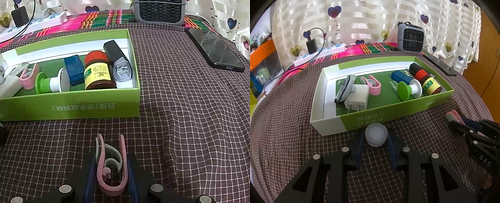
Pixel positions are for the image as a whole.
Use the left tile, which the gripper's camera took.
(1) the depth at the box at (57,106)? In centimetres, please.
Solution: ~13.8 centimetres.
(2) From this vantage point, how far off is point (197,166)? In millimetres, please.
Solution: ~114 millimetres.
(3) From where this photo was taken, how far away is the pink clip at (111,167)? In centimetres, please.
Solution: ~11.5 centimetres.
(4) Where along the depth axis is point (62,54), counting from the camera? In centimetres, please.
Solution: ~24.8 centimetres.
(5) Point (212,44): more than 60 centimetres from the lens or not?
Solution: No.
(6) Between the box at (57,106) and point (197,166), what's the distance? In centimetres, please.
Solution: ~13.3 centimetres.
